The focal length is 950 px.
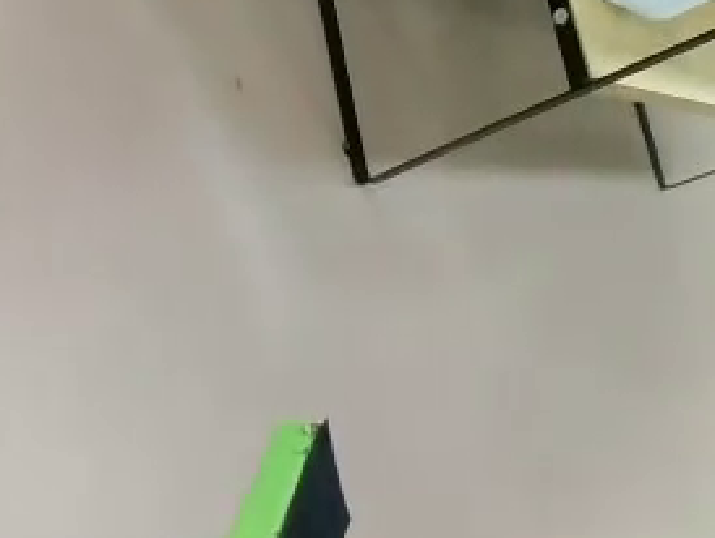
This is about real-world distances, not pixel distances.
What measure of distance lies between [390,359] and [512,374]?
0.365 feet

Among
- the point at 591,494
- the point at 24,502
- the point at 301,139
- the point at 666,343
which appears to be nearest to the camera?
the point at 24,502

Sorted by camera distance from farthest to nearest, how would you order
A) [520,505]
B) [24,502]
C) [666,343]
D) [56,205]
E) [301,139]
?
[666,343] > [520,505] > [301,139] > [56,205] > [24,502]

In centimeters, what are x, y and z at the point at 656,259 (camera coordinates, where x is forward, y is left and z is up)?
(78.0, -25.4, 0.6)

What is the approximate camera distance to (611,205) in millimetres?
749

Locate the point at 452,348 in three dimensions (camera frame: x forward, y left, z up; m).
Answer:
(0.562, -0.056, -0.048)

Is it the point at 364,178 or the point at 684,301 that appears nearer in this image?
the point at 364,178

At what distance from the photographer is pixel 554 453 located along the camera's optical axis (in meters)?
0.61

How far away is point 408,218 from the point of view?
0.56 m

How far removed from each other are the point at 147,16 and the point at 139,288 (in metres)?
0.14

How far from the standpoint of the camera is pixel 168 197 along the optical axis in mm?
443

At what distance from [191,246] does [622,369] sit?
1.260 ft

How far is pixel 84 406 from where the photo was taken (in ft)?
1.27

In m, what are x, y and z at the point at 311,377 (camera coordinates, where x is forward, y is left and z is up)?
(0.480, 0.024, -0.055)

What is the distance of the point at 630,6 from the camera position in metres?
0.46

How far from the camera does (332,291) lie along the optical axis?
50.5 cm

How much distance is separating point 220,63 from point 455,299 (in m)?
0.20

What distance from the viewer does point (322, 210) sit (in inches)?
20.20

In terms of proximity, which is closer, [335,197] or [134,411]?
[134,411]

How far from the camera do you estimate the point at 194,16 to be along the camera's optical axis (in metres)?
0.48

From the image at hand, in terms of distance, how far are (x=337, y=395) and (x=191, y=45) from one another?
0.637ft

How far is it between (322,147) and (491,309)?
0.523 feet

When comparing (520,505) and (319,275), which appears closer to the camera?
(319,275)
